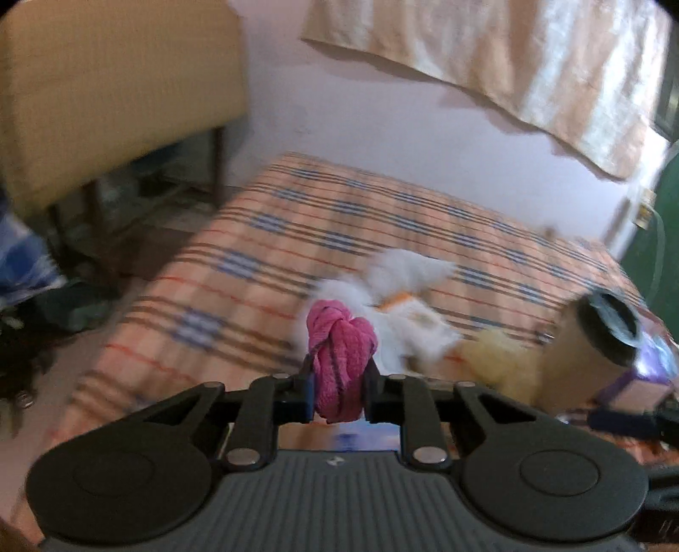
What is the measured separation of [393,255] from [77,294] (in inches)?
36.25

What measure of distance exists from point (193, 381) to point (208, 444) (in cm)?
18.1

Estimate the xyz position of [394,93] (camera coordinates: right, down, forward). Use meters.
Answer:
(0.184, -0.642, 0.883)

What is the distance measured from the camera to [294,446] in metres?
0.21

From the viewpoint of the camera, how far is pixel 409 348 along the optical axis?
28.6cm

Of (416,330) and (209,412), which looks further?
(416,330)

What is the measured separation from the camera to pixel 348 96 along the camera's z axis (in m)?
0.92

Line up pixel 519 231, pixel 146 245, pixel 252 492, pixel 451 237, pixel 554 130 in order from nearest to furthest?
1. pixel 252 492
2. pixel 451 237
3. pixel 519 231
4. pixel 554 130
5. pixel 146 245

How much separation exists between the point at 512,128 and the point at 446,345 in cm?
95.6

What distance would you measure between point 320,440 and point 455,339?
165 millimetres

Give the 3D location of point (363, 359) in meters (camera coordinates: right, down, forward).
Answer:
(0.011, 0.029, 0.127)

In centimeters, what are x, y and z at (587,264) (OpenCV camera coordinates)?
(55.6, -5.4, 53.9)

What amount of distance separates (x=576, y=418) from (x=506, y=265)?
0.27 m

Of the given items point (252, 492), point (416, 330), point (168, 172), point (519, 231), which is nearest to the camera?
point (252, 492)

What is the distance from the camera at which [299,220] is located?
1.442 feet

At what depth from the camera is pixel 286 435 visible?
22.0 centimetres

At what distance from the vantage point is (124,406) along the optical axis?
0.19m

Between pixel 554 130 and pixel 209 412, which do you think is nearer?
pixel 209 412

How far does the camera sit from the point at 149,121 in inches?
21.57

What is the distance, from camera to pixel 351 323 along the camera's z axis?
13.6 centimetres

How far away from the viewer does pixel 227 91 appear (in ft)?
2.41

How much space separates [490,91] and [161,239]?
1.24 meters

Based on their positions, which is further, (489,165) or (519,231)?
(489,165)
